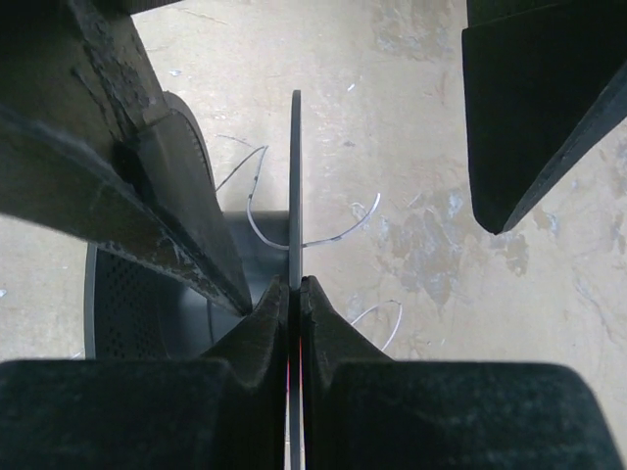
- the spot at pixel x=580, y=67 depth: 7.7 cm
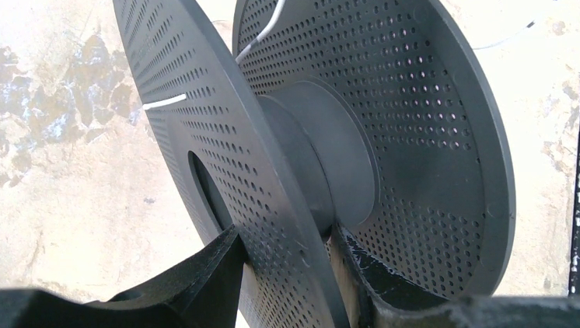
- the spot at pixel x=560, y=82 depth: 27.8 cm
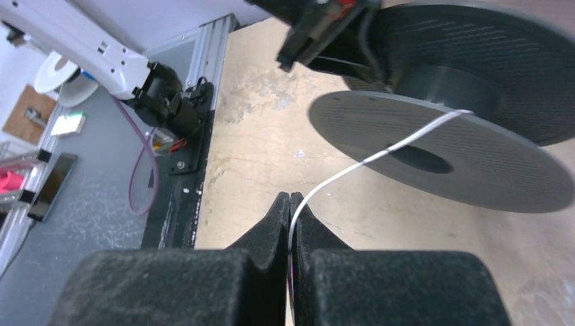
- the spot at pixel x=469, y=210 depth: 33.4 cm
